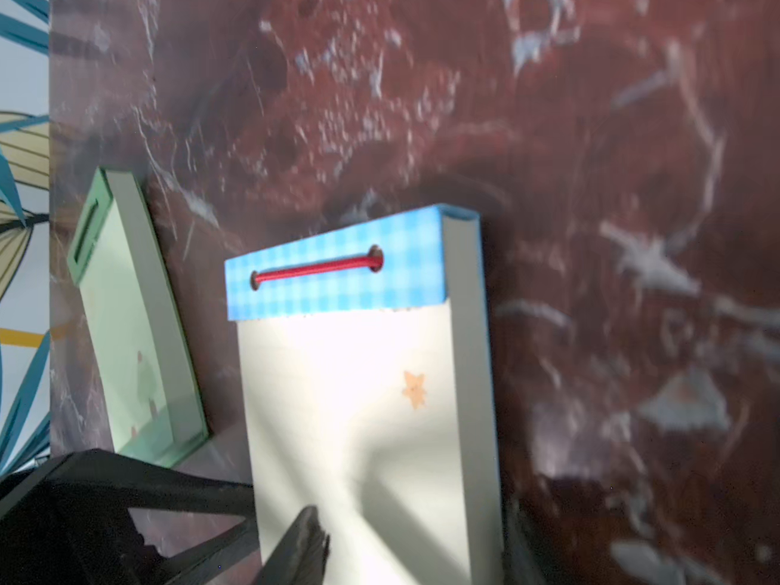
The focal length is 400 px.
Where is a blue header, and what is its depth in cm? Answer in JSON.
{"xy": [409, 283], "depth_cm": 8.8}
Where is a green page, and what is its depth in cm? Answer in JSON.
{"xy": [118, 274], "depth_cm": 21.8}
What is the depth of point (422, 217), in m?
0.085
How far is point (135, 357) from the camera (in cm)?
21.0
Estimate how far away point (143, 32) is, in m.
0.217
